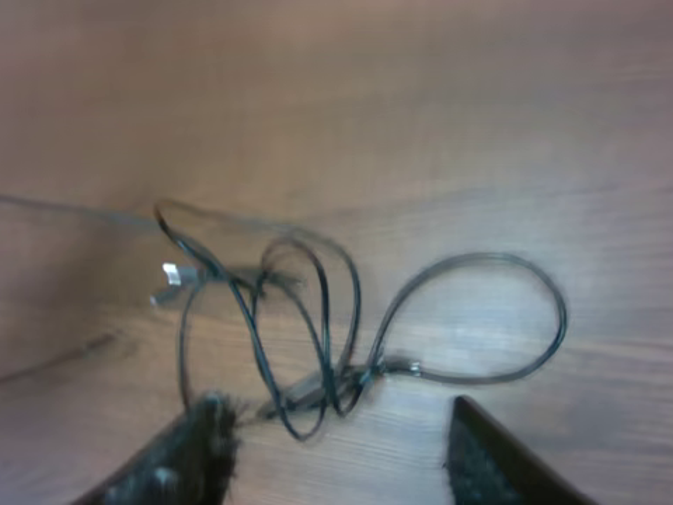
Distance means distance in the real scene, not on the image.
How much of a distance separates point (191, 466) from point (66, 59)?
2.294ft

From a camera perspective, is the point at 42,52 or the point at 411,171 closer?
the point at 411,171

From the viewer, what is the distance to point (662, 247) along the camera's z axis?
32.8cm

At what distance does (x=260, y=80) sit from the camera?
19.29 inches

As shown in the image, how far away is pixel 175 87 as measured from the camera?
0.529 metres

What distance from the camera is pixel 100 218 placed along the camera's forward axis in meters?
0.520

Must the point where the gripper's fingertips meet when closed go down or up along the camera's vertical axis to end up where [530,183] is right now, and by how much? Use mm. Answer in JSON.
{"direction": "up", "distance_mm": 92}

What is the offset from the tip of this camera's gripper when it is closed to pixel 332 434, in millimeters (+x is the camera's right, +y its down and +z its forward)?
(-5, 117, 284)

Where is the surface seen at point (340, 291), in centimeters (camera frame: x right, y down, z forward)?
(0.4, 3.4, 40.5)

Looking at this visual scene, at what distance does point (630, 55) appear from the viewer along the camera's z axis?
1.205 feet

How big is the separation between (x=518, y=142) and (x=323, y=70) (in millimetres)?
210

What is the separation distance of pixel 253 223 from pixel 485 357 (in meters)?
0.248

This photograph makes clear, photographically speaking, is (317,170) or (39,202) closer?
(317,170)

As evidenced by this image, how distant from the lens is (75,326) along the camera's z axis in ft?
1.630

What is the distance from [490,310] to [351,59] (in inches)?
11.09

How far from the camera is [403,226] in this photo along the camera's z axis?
399 millimetres

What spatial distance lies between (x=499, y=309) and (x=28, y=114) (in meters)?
0.634

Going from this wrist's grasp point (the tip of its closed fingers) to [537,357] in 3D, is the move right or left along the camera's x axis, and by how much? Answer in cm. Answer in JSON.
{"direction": "right", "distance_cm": 15.1}

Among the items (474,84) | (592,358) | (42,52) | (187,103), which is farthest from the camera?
(42,52)

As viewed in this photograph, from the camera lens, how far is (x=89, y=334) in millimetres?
487

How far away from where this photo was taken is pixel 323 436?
38.1 cm

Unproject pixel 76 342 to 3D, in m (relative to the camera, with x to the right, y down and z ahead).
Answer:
(-0.278, 0.097, 0.490)

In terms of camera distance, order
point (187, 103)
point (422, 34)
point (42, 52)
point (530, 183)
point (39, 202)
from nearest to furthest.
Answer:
point (530, 183), point (422, 34), point (187, 103), point (39, 202), point (42, 52)

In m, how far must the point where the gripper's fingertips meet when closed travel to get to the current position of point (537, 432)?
0.293

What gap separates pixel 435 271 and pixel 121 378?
0.329 m

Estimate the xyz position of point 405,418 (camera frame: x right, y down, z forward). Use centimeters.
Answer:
(5.6, 13.3, 36.3)

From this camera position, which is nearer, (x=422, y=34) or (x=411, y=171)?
(x=411, y=171)
